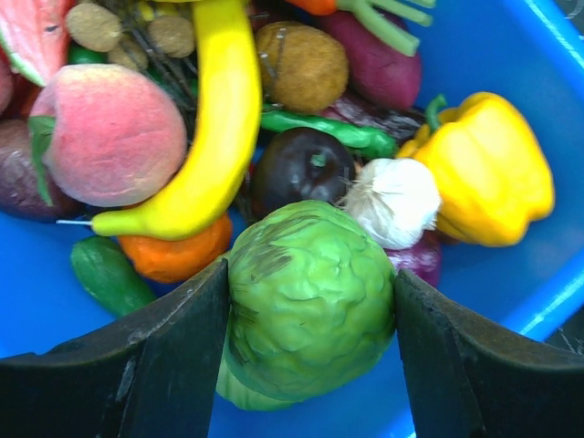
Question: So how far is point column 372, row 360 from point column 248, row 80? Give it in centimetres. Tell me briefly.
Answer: A string stretched from point column 372, row 360 to point column 248, row 80 would measure 15.2 cm.

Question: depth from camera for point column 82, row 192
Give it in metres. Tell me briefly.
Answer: Relative to the camera, point column 82, row 192 sits at a depth of 0.192 m.

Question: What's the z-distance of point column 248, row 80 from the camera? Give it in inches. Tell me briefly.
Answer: The camera is separated from point column 248, row 80 by 8.3 in.

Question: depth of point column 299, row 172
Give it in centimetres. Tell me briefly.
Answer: The distance from the camera to point column 299, row 172 is 21.2 cm.

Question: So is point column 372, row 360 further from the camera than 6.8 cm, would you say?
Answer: yes

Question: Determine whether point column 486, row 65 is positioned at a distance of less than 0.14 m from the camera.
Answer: no

